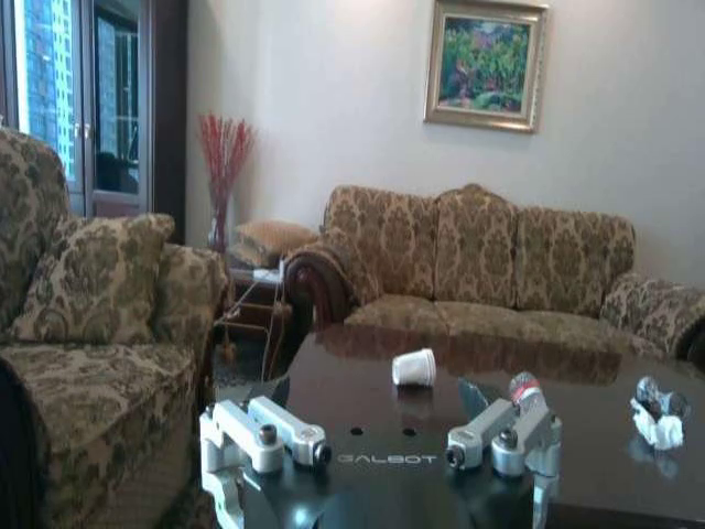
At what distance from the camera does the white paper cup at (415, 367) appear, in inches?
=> 37.4
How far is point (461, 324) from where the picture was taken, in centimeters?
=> 187.1
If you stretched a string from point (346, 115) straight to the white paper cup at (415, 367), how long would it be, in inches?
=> 81.5
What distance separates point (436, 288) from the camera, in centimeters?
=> 241.3
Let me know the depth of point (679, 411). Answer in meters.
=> 0.913
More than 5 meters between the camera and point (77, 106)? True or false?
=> false
